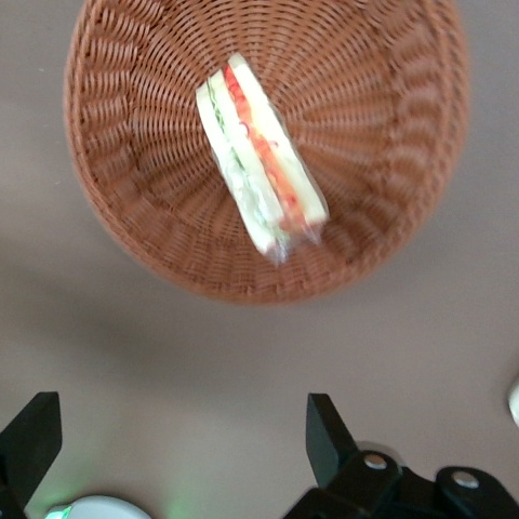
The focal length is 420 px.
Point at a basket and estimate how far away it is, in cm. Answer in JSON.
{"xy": [150, 217], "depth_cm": 37.6}
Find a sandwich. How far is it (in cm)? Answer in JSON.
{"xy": [262, 162], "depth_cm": 27.2}
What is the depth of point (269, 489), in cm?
51.3
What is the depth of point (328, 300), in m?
0.403
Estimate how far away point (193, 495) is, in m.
0.538
